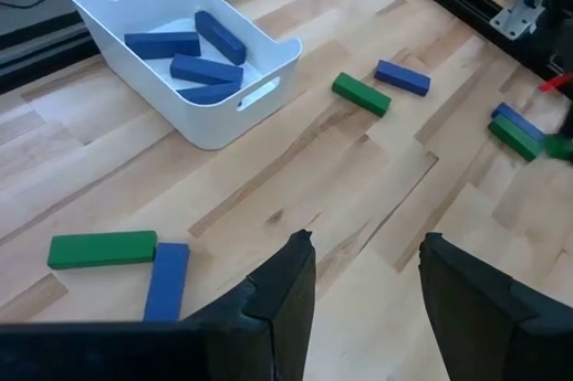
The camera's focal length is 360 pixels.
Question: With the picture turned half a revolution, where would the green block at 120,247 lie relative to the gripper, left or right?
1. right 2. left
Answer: 1. right

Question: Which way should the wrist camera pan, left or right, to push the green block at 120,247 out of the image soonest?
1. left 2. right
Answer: 2. right

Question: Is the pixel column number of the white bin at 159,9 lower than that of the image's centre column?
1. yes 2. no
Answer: 1. yes

